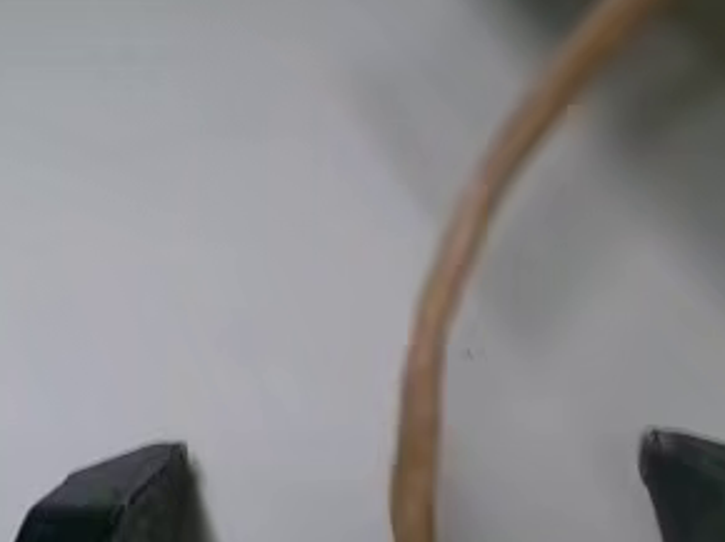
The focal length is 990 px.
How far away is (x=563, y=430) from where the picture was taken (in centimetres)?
10.6

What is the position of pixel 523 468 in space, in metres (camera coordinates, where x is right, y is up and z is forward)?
(0.017, -0.021, 0.103)

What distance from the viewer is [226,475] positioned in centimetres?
10.2

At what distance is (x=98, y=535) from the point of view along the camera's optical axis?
72mm

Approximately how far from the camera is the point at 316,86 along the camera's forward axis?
0.14 metres

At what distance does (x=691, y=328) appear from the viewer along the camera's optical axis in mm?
116

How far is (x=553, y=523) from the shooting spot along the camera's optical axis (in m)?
0.10

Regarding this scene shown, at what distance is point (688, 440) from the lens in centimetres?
10.0

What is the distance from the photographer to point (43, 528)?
73mm

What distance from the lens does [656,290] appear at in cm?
11.8

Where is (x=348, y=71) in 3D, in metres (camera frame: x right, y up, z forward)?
(-0.002, 0.027, 0.138)

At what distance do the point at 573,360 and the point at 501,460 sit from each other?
1.6cm

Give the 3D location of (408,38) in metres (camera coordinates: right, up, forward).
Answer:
(0.006, 0.032, 0.141)
